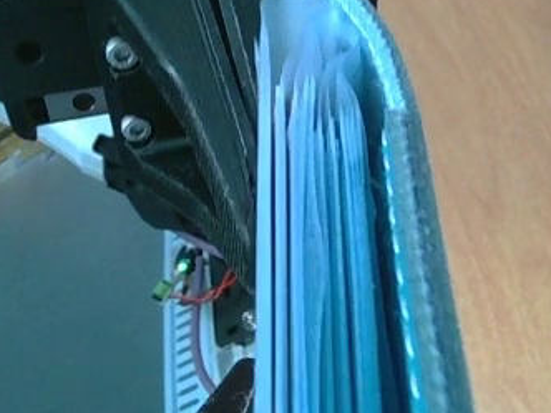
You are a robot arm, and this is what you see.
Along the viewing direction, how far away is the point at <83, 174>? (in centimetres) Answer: 73.0 centimetres
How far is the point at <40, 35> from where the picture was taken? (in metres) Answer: 0.154 metres
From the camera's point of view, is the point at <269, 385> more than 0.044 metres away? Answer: yes
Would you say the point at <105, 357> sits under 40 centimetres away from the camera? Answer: no
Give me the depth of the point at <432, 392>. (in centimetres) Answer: 6.3 centimetres
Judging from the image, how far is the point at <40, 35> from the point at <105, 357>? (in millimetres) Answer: 446 millimetres
